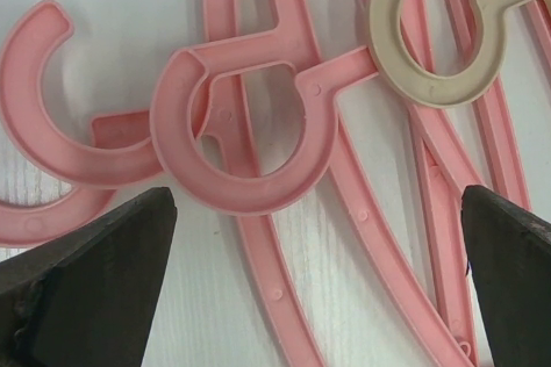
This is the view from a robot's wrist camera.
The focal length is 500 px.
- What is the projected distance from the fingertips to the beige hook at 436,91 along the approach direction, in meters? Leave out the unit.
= 0.090
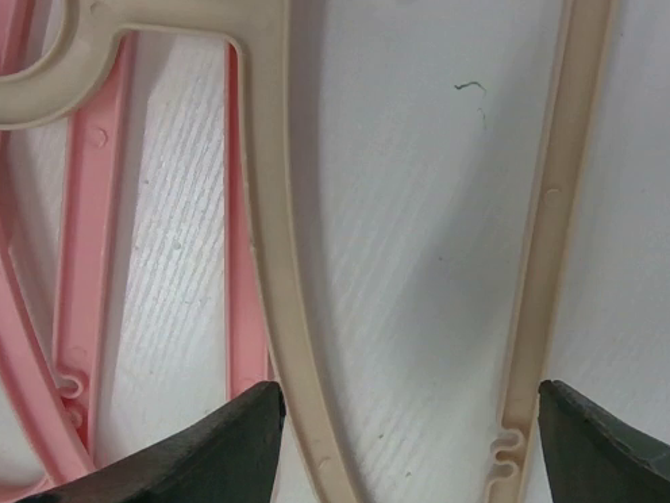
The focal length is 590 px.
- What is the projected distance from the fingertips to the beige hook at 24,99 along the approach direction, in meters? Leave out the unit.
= 0.090
